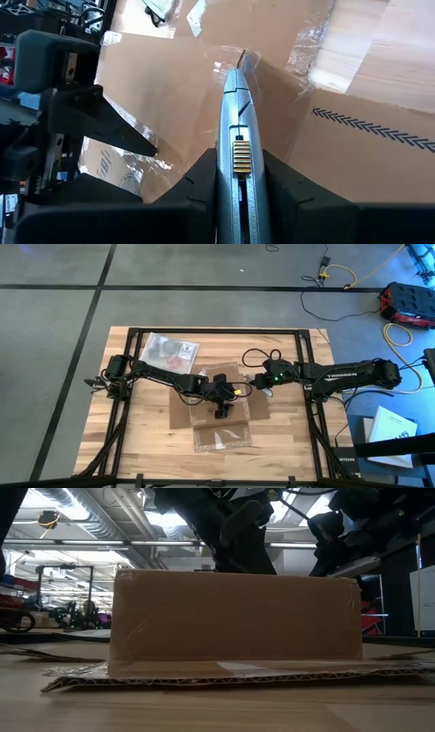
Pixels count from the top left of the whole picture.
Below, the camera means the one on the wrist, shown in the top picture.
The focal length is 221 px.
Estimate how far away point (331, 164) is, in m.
0.165
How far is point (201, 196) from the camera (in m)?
0.061
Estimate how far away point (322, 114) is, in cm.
17.3
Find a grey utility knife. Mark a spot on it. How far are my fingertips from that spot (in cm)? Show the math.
Where the fingertips would meet: pixel (238, 159), depth ≈ 10.9 cm
Grey utility knife: pixel (235, 122), depth ≈ 8.6 cm
Ahead = object depth − fingertip depth = 8.6 − 10.9 = -2.3 cm
Right of the fingertips ≈ -0.3 cm
Down from the fingertips ≈ -1.8 cm
Total distance = √(ahead² + right² + down²) = √((-2.3)² + (-0.3)² + (-1.8)²) = 2.9 cm
